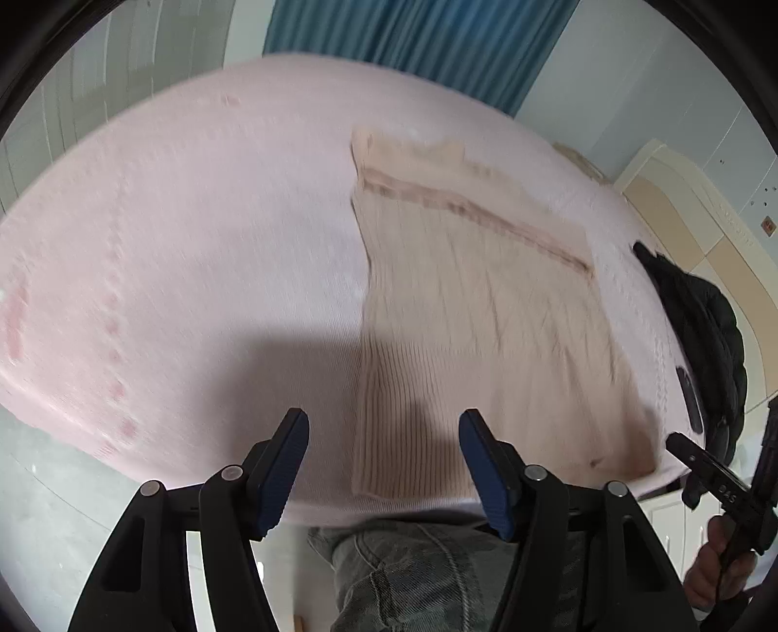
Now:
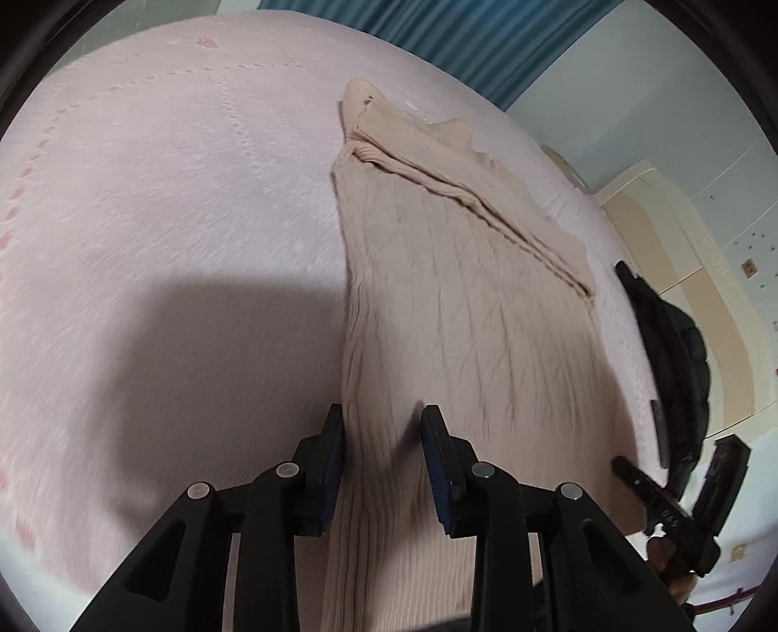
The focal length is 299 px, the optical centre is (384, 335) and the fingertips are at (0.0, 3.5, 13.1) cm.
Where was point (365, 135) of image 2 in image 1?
[371, 167]
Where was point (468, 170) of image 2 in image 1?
[457, 182]
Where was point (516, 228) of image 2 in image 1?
[505, 220]
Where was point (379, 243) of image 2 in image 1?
[390, 250]
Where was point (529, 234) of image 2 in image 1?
[520, 224]
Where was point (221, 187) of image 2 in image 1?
[269, 222]
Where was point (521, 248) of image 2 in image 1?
[511, 236]
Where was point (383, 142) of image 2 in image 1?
[385, 170]
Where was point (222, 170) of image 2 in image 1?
[267, 209]
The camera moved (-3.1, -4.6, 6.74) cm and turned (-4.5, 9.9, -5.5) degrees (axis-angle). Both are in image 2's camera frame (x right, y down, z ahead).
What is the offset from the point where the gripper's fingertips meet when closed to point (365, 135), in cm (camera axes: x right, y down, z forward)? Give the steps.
Match in image 1: (371, 167)
Lens distortion: too large to triangulate
Depth by eye ≈ 20.3 cm
Right of the camera ≈ -1.6 cm
Down from the camera ≈ -16.3 cm
From the fingertips = (right, down, depth) - fingertips = (-1.6, -16.3, 20.3) - (0.0, 3.5, 13.1) = (-1.6, -19.8, 7.2) cm
Would the fingertips close on that exact spot? no
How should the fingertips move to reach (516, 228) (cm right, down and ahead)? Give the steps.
Match in image 1: (505, 220)
Lens distortion: large, but it mostly cancels out here
With the camera's turn undone = (505, 220) rotated by (4.5, -9.9, 5.5) degrees = (462, 209)
Disparity in x = 462 - 516 = -54 px
Pixels from centre = 462 - 384 = 78 px
Depth = (focal length * move right - pixels from centre * move ahead) / disparity = (299 * (-3.1) - 78 * 6.74) / (-54) = (-926.9 - 525.72) / (-54) = -1452.62 / (-54) = 26.9 cm
Right of the camera ≈ 13.4 cm
Down from the camera ≈ -10.8 cm
From the fingertips = (right, down, depth) - fingertips = (13.4, -10.8, 26.9) - (0.0, 3.5, 13.1) = (13.4, -14.3, 13.8) cm
Would the fingertips close on that exact spot? no
